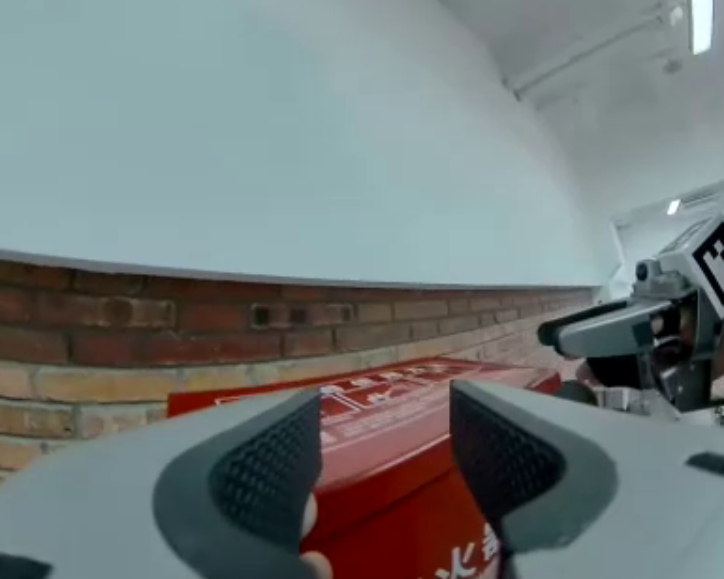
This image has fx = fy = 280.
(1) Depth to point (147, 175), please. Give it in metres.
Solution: 0.325
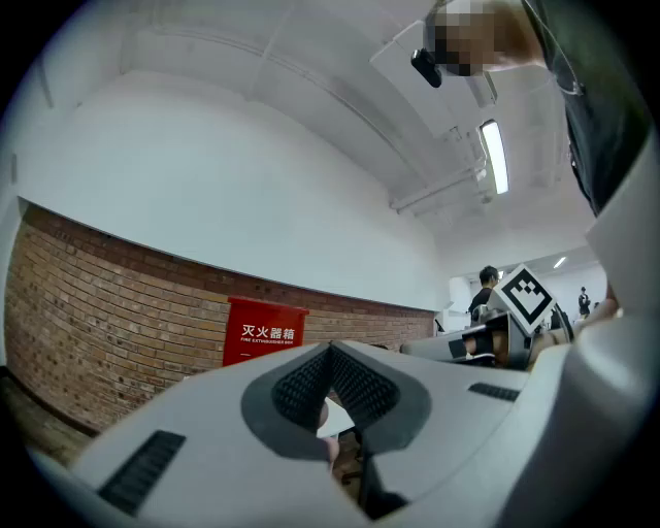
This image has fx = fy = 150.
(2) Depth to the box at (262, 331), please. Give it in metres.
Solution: 0.589
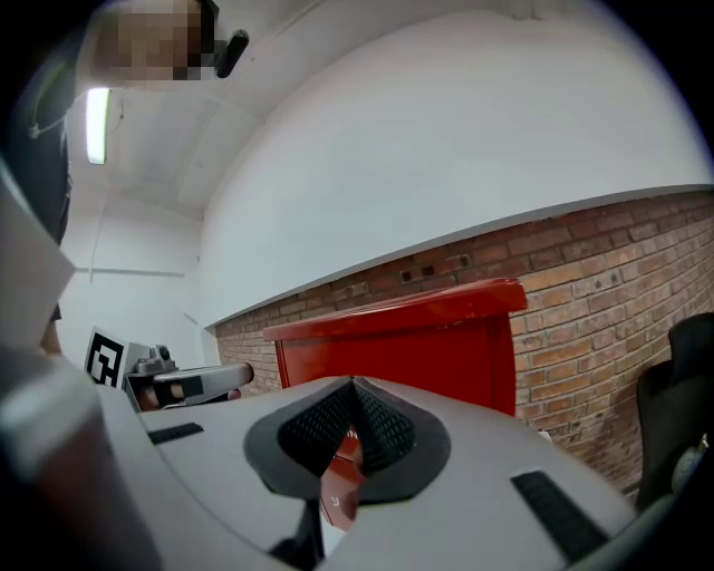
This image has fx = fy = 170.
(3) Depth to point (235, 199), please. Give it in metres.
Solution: 1.153
